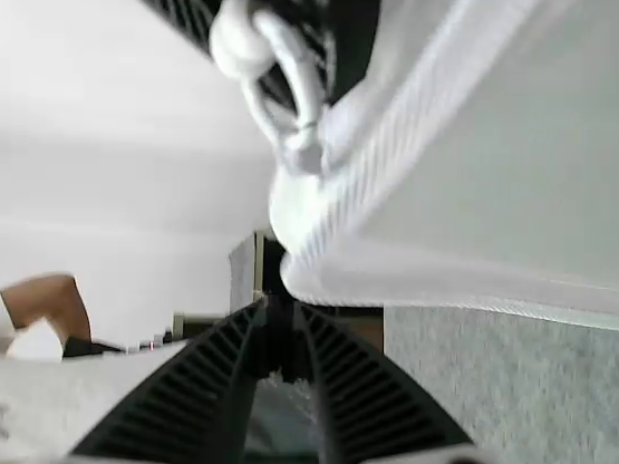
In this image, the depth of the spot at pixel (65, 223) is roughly 63in.
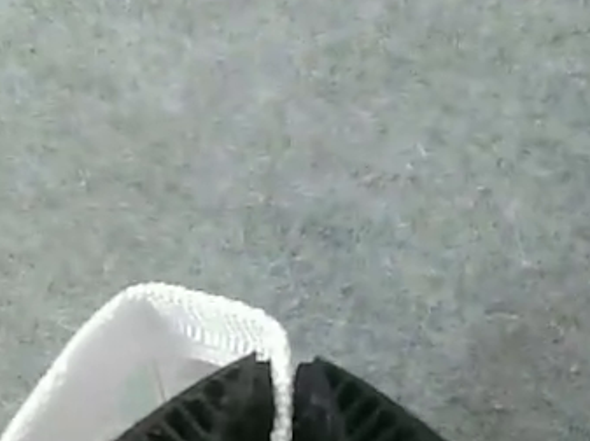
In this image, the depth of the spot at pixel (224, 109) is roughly 12in.
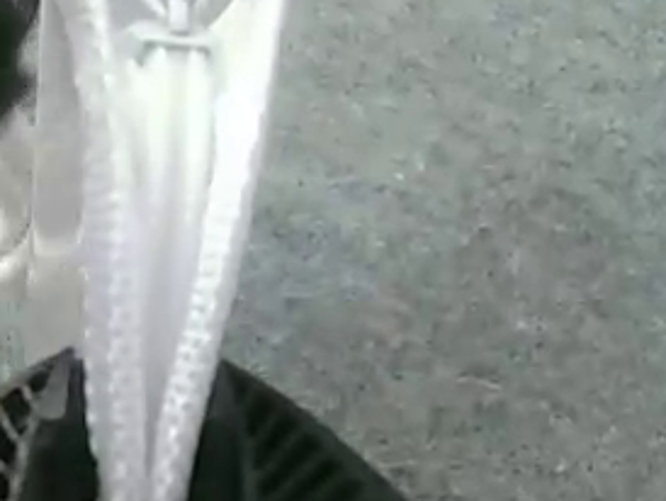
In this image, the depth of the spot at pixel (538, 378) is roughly 13in.
